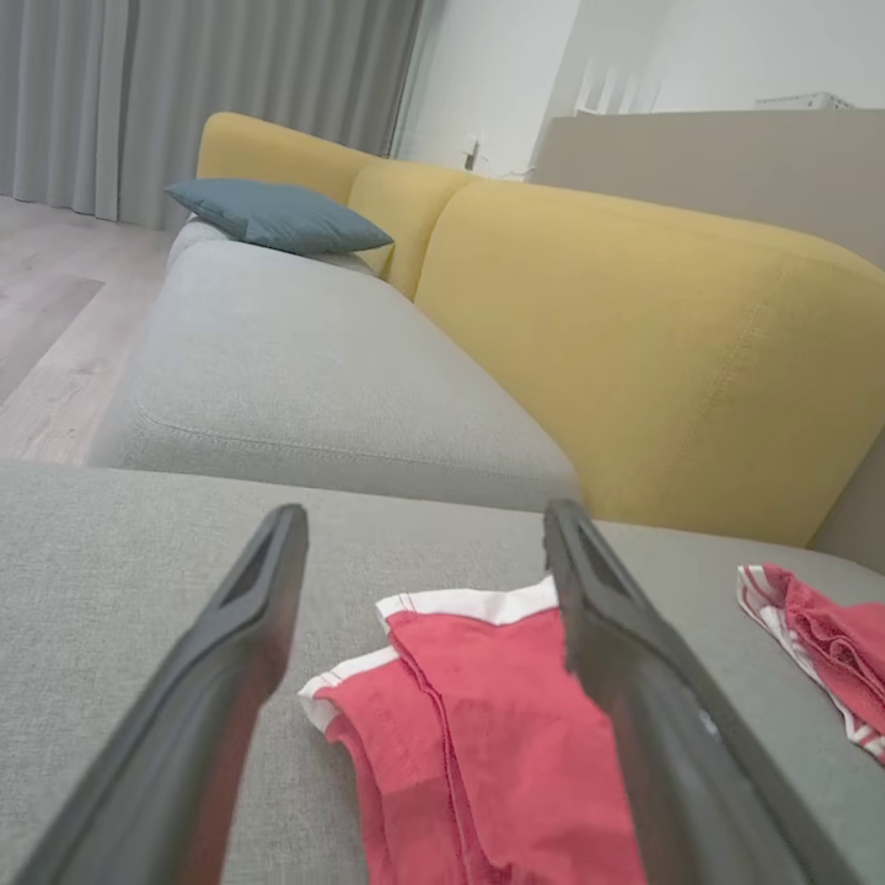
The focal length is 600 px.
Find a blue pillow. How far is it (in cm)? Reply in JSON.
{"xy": [282, 216], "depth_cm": 157.5}
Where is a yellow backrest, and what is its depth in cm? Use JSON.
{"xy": [692, 336], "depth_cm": 68.5}
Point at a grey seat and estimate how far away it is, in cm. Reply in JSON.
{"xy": [299, 385], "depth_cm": 67.4}
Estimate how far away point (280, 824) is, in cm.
21.2
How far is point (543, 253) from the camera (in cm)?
102.2
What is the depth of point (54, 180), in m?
3.08
